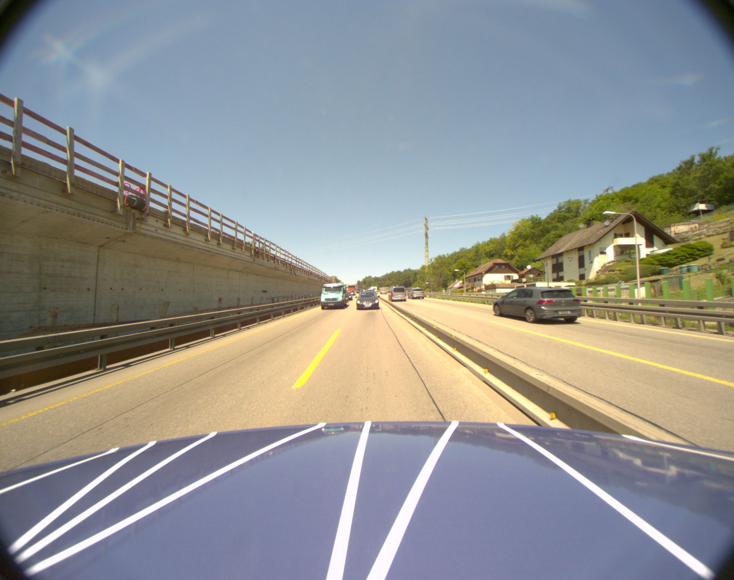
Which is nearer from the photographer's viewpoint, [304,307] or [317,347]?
[317,347]

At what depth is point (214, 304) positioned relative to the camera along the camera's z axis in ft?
51.5

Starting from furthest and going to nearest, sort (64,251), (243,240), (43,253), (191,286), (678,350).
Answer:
(243,240) > (191,286) > (64,251) > (43,253) > (678,350)

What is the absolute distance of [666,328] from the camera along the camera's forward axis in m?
9.05

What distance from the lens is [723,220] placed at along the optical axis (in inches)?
1815

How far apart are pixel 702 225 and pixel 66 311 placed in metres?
85.7

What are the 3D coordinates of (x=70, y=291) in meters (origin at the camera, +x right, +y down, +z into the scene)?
(-9.25, -0.04, 8.00)

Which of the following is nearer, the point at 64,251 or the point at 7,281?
the point at 7,281

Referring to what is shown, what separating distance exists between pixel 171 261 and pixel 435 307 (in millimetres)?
17469

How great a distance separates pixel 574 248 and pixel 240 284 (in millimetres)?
50072

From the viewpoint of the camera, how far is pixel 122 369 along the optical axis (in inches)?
244

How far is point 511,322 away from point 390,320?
5.67m

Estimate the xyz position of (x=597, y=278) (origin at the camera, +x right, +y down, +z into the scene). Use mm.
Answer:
(32219, -2073, 36334)

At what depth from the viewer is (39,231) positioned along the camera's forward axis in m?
6.89

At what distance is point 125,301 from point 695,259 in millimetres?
57515

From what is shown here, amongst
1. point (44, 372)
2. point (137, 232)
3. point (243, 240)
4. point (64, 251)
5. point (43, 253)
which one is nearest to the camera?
point (44, 372)

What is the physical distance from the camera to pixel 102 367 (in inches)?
222

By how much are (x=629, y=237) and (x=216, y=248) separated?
53853 mm

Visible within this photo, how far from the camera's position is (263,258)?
2059 cm

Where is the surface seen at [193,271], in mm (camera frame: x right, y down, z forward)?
(-9331, -1155, 13722)

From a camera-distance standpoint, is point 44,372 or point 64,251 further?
point 64,251

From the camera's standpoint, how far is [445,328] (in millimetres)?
10768

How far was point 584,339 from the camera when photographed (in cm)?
782
